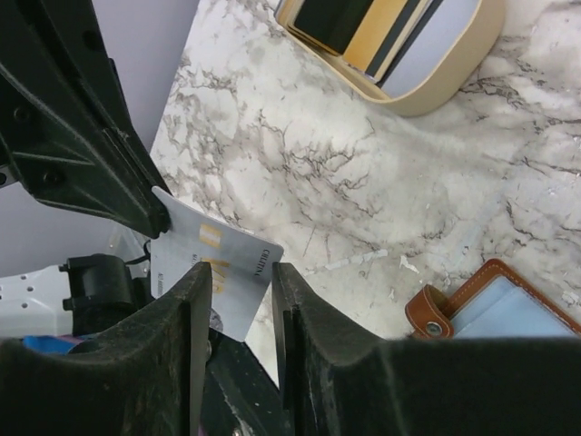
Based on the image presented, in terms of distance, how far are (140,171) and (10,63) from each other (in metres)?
0.059

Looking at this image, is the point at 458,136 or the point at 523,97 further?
the point at 458,136

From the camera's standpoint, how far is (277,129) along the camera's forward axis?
16.47 inches

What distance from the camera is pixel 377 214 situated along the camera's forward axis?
31.9 centimetres

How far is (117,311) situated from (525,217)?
1.268ft

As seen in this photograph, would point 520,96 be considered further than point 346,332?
Yes

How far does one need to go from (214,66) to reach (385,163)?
1.043 ft

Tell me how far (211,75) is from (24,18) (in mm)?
407

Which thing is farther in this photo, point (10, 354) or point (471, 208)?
point (471, 208)

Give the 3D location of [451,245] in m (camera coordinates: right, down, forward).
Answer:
(0.109, 0.019, 0.275)

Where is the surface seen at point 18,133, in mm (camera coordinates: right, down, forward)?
(-115, -36, 157)

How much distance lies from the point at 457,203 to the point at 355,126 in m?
0.113

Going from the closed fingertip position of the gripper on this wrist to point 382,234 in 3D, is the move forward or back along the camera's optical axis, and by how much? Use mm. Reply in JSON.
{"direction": "forward", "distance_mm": 165}

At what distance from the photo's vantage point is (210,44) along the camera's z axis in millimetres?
541

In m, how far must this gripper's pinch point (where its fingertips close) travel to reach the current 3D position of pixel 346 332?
0.074

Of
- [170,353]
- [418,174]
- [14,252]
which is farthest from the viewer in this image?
[14,252]

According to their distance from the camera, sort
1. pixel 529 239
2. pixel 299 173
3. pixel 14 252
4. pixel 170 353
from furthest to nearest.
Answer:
pixel 14 252
pixel 299 173
pixel 529 239
pixel 170 353

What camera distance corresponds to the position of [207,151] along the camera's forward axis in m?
0.517

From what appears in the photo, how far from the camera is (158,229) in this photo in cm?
14.5

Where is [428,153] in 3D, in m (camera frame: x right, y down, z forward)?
(0.099, -0.046, 0.294)

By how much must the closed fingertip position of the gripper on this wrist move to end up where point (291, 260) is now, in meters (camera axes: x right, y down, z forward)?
(0.019, 0.021, 0.233)

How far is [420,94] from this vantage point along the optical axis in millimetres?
261

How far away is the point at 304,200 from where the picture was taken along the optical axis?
378 millimetres

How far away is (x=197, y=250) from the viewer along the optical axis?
0.147m

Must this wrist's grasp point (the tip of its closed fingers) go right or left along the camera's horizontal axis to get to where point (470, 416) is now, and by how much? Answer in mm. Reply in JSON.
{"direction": "right", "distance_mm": 32}

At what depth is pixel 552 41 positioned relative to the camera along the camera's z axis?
0.245 m

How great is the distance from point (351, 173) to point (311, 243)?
74 millimetres
